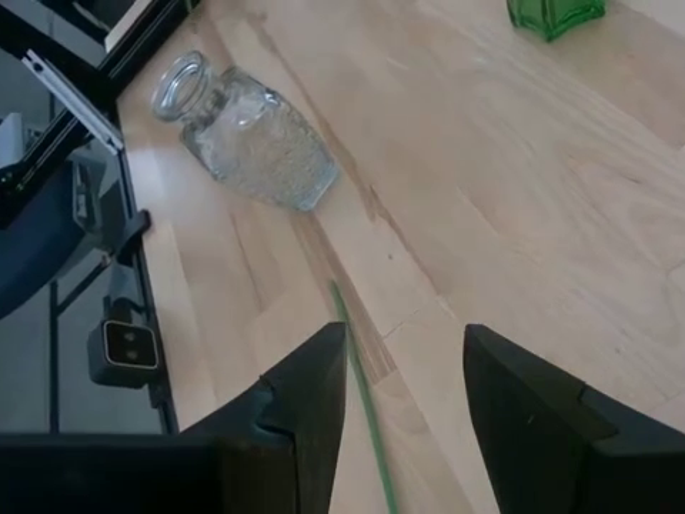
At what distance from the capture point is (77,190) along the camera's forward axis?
1.583 m

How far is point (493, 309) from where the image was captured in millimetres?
252

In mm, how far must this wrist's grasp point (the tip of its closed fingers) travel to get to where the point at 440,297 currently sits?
170

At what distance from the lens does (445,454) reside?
0.791 feet

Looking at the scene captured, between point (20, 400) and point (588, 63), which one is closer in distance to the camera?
point (588, 63)

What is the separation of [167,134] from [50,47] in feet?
0.696

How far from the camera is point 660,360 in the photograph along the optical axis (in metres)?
0.200

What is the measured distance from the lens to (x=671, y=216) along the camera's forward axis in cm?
21.5

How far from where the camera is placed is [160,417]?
0.378m

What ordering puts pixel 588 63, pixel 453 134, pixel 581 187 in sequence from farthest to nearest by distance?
pixel 453 134 → pixel 588 63 → pixel 581 187

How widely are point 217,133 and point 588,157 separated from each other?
21.6 cm

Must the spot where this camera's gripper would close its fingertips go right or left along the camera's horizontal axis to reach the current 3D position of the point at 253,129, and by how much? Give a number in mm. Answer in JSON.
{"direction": "left", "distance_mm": 70}

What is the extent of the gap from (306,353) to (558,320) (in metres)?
0.187

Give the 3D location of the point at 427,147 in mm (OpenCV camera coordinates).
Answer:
(59, -75, 315)

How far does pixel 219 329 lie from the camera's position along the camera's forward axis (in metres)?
0.376

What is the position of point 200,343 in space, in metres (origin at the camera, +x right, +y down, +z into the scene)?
(-0.116, 0.071, 0.382)

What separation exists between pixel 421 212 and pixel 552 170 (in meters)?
0.083

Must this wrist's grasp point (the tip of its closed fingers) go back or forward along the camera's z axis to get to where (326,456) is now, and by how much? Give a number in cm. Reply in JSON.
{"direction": "back", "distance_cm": 2.9}

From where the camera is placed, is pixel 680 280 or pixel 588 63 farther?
pixel 588 63

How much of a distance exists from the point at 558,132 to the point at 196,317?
1.020ft

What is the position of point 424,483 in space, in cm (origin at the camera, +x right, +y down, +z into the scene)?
(4.4, 12.1, 24.3)

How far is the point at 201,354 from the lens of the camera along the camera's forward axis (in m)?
0.377

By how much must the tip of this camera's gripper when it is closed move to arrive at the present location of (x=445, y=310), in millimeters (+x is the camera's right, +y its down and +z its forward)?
(45, 12, 159)

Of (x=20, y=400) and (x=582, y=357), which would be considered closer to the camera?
(x=582, y=357)

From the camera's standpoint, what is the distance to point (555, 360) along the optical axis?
8.85 inches

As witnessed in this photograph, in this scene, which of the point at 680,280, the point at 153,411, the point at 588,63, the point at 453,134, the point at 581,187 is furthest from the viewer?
the point at 153,411

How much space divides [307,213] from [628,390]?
243mm
